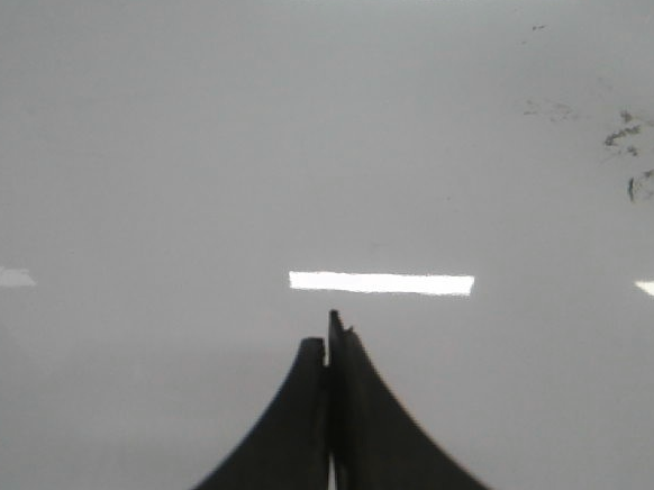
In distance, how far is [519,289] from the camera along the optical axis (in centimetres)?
34.1

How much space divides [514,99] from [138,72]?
242 mm

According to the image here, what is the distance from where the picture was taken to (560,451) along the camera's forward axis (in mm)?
331

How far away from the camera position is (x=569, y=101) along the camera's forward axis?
35.5 centimetres

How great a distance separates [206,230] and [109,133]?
0.089m

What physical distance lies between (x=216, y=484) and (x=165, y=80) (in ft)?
1.087

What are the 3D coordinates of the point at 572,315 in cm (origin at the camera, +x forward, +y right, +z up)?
(34.0, 14.8, -4.2)

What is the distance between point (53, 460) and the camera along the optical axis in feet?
1.084

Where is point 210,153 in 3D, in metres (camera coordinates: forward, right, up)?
(0.350, -0.074, 0.058)

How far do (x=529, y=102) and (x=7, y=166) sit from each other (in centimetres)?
33.4

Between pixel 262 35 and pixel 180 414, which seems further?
pixel 262 35

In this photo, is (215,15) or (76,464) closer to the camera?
(76,464)

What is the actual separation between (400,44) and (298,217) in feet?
0.433

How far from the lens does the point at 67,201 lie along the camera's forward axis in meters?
0.347

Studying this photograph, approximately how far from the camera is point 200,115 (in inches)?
13.90

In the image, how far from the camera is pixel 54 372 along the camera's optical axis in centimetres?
33.6

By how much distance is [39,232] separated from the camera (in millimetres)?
345

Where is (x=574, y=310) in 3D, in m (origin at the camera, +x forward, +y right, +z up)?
(0.340, 0.150, -0.040)

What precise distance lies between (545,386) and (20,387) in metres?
0.312

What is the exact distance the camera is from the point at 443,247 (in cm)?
34.4
